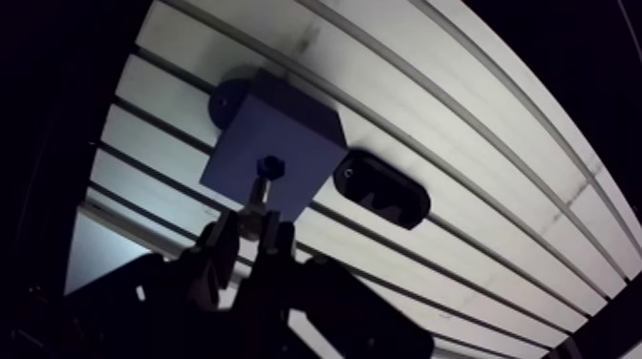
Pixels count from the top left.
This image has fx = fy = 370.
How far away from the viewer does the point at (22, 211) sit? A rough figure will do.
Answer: ~134 centimeters
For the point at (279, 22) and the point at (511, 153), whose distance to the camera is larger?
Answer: the point at (511, 153)
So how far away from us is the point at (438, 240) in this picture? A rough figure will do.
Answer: ~38 centimeters
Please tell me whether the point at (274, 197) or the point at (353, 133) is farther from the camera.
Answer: the point at (353, 133)
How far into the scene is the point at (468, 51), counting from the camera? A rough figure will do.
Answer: ~27 centimeters
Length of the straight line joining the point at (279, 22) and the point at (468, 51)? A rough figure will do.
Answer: ~16 centimeters
